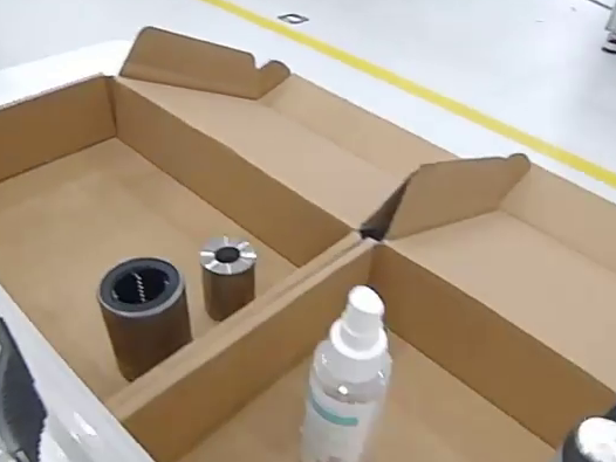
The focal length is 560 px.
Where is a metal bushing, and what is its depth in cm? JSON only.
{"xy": [145, 309], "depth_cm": 32.1}
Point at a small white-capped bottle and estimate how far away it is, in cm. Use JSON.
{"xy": [348, 373], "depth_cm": 25.9}
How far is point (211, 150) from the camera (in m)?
0.468
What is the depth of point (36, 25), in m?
2.256
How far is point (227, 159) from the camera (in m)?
0.457
